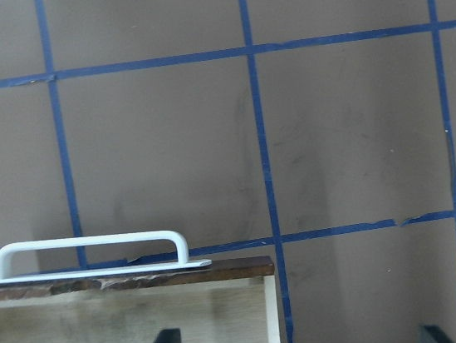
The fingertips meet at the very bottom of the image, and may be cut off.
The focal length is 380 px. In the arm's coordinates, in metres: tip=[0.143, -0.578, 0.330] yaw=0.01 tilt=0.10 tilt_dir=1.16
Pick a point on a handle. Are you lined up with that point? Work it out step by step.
Handle: at (8, 251)
Where the gripper would land: (275, 264)
Gap right in the picture: about -0.237 m
Gap up in the picture: about 0.009 m
Picture right, in the arm's axes = (cos(yaw), sin(yaw)) = (cos(0.01), sin(0.01)) = (1.000, 0.010)
Picture up, in the arm's axes = (-sin(yaw), cos(yaw)) = (-0.010, 1.000)
Move = gap right * picture right + gap up * picture up = -0.237 * (1.000, 0.010) + 0.009 * (-0.010, 1.000) = (-0.237, 0.007) m
Goal = tip + move = (0.143, -0.578) + (-0.237, 0.007) = (-0.094, -0.571) m
Distance to move = sqrt((-0.237)^2 + 0.007^2) = 0.237 m
Lined up (within 0.02 m)? 0.237 >= 0.02, so no
